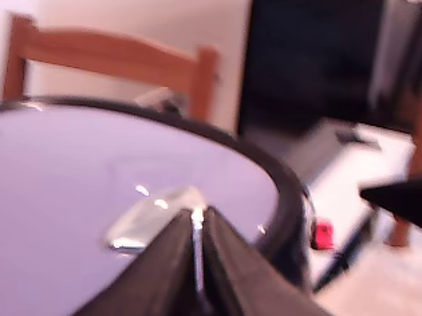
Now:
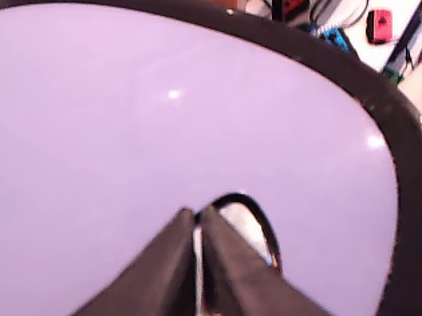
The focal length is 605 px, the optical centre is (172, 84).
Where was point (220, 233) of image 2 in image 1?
on the gripper
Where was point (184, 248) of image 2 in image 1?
on the gripper
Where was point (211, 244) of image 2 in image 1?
on the gripper
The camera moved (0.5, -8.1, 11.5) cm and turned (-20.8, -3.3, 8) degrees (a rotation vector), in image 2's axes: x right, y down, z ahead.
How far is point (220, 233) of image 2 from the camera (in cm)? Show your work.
In image 1: it moves with the camera, so can't triangulate
Estimated depth ≈ 11.6 cm
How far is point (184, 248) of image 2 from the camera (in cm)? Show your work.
In image 1: it moves with the camera, so can't triangulate
Estimated depth ≈ 10.9 cm
